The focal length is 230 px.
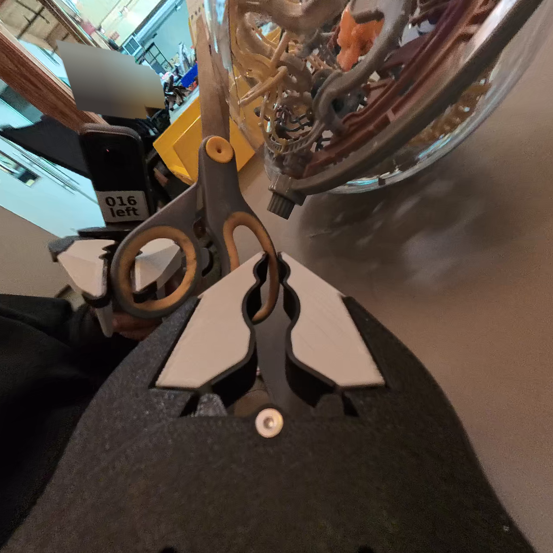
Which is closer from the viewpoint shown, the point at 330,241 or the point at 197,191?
the point at 197,191

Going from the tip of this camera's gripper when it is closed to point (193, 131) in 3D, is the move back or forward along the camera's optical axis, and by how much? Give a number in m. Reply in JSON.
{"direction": "forward", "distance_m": 0.200}

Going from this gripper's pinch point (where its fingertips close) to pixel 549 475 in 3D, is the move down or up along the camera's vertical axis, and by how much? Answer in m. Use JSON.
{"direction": "down", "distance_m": 0.091}

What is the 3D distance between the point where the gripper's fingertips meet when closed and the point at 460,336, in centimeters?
11.4

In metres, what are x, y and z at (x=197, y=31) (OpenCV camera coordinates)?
(-0.045, -0.139, 0.132)

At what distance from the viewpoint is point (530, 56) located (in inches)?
4.80

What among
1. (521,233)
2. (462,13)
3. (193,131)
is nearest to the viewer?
(462,13)

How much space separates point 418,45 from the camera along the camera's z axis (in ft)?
0.263

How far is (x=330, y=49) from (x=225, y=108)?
5.8 cm

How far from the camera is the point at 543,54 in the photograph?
192mm

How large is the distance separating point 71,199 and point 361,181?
214.72 inches

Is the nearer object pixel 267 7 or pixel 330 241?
pixel 267 7

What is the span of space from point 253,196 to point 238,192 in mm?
220

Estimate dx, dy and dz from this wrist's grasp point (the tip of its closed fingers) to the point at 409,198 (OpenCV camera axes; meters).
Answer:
(0.110, -0.049, 0.038)

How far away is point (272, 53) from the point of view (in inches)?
4.02

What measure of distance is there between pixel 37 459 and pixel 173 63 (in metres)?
6.142

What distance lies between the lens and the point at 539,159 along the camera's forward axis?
15.1cm

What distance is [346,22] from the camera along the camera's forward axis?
98 millimetres

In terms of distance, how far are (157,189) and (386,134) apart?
1193mm

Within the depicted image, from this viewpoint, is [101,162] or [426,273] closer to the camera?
[426,273]

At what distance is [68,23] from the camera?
3905 mm

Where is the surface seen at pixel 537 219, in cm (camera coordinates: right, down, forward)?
(15.2, -3.3, 13.5)

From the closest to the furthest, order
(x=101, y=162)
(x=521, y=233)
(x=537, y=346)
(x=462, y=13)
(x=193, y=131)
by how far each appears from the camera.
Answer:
(x=462, y=13)
(x=537, y=346)
(x=521, y=233)
(x=101, y=162)
(x=193, y=131)

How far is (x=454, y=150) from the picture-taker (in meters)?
0.191

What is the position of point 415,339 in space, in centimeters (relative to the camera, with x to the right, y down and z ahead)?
(8.2, 3.7, 13.8)

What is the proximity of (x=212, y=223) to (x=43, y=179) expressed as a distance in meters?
5.479

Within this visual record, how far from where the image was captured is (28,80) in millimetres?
1201
